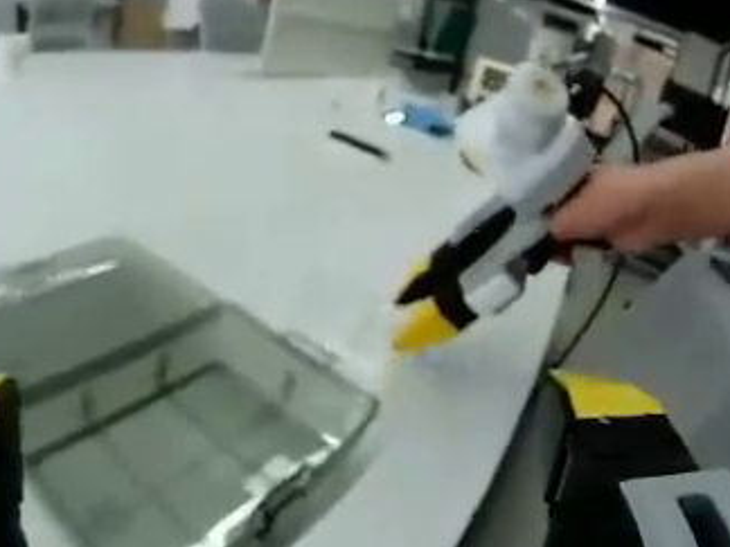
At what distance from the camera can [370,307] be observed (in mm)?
411

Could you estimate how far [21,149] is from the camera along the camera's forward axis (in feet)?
1.478

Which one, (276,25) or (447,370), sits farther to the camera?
(276,25)

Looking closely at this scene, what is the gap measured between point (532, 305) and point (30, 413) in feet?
1.485

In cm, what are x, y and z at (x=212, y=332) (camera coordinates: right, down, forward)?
(-9.3, 3.9, 28.9)

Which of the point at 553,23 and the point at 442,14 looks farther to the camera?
the point at 553,23

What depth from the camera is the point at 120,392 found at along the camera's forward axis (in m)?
0.238

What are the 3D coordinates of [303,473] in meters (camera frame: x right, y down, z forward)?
(-0.024, 0.091, 0.202)

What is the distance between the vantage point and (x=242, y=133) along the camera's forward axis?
0.709 m

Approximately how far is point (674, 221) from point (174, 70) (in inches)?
41.99

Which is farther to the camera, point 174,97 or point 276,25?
point 276,25

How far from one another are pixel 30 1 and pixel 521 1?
517.2cm

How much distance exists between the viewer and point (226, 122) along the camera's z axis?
2.402 ft

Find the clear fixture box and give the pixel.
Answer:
[145, 408]

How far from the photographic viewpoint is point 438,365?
368mm

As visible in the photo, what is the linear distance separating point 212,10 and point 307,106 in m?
0.686

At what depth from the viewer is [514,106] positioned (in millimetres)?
242

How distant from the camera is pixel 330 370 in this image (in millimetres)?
271
